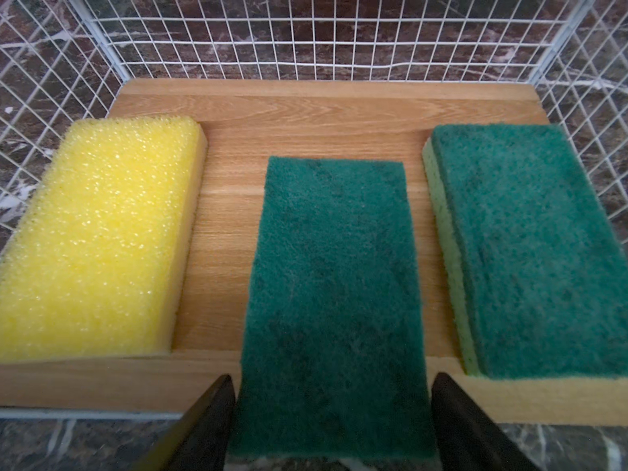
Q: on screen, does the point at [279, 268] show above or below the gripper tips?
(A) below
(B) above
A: (B) above
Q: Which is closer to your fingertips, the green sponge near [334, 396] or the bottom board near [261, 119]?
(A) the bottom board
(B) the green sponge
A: (B) the green sponge
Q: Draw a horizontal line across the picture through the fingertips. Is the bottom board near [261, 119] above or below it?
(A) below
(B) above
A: (B) above
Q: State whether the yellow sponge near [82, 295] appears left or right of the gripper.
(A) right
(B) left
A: (B) left
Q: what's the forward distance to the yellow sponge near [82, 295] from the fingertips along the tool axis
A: 2.4 cm
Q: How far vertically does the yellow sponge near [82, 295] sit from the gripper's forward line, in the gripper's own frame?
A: Up 1.8 cm
